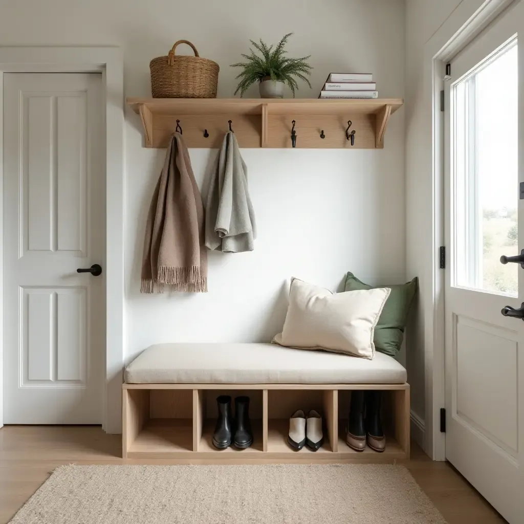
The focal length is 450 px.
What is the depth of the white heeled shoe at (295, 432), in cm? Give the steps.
Edges: (297, 410), (297, 451)
True size across the line of sight ≈ 18.9 cm
Size in pixels = 451 - 410 = 41 px
Distance from the camera = focal length × true size / size in pixels = 450 × 18.9 / 41 = 207.4 cm
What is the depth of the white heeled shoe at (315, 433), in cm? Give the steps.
Edges: (314, 410), (314, 451)
True size across the line of sight ≈ 19.2 cm
Size in pixels = 451 - 410 = 41 px
Distance from the camera = focal length × true size / size in pixels = 450 × 19.2 / 41 = 210.7 cm
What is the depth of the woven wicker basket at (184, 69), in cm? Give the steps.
Edges: (149, 69), (219, 69)
True size across the line of sight ≈ 33.6 cm
Size in pixels = 219 - 149 = 70 px
Distance from the camera = focal length × true size / size in pixels = 450 × 33.6 / 70 = 216.0 cm
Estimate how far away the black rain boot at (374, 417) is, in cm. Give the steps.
Edges: (371, 390), (376, 451)
True size across the line of sight ≈ 28.5 cm
Size in pixels = √((376 - 371)² + (451 - 390)²) = 61 px
Distance from the camera = focal length × true size / size in pixels = 450 × 28.5 / 61 = 210.2 cm
